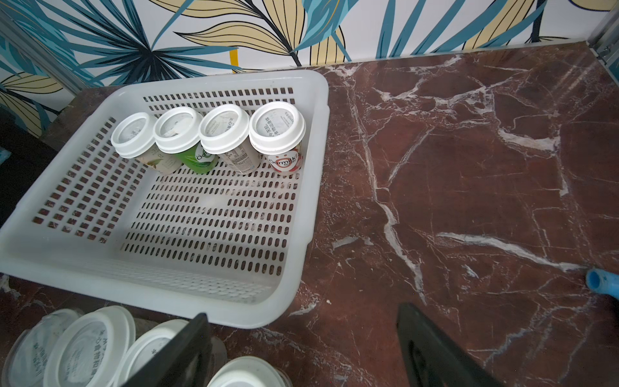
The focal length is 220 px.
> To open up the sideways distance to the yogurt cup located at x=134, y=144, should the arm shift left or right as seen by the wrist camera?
right
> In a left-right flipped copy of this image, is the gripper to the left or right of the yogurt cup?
left
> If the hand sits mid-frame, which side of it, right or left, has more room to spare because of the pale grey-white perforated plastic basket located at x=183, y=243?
right
